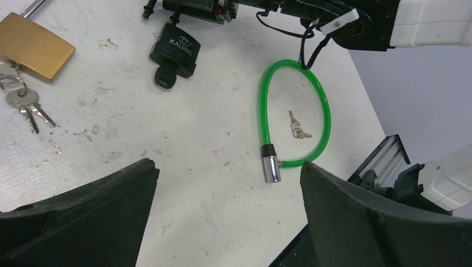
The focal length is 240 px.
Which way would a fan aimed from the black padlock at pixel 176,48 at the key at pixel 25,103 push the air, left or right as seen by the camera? Left
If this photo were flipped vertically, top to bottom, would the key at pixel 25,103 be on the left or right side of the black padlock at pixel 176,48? Left
